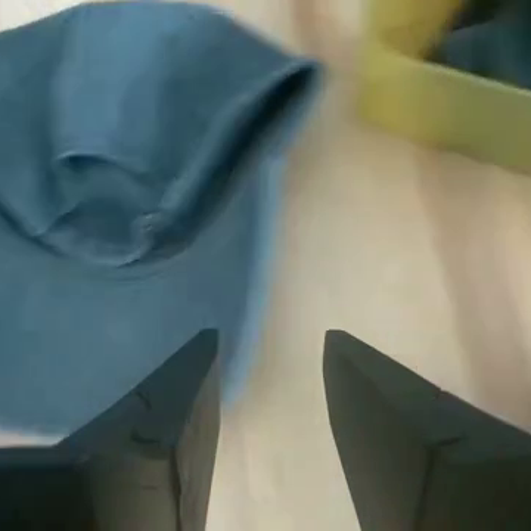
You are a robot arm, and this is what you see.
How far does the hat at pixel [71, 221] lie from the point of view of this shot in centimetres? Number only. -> 23.3
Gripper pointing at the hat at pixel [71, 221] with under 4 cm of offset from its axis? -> No.
